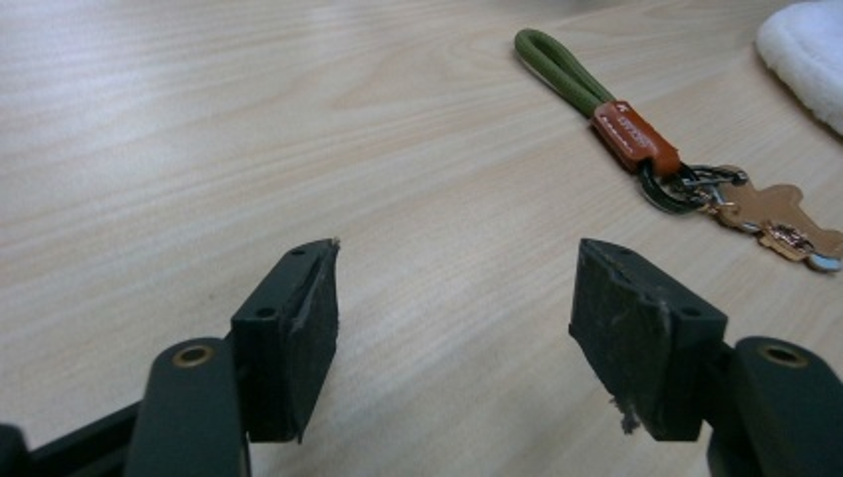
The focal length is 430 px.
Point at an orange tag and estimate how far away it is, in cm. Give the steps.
Location: (637, 144)
Endpoints: (597, 107), (666, 173)
Size in pixels = √((666 - 597)² + (173 - 107)²) = 95 px
True size ≈ 4.1 cm
Depth = focal length × true size / size in pixels = 430 × 4.1 / 95 = 18.6 cm
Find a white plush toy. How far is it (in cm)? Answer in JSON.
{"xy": [800, 34], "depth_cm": 26.0}
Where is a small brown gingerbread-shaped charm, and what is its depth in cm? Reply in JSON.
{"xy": [762, 213], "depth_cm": 17.1}
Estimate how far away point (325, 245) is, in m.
0.092
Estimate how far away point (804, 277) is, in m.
0.163
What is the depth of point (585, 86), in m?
0.204
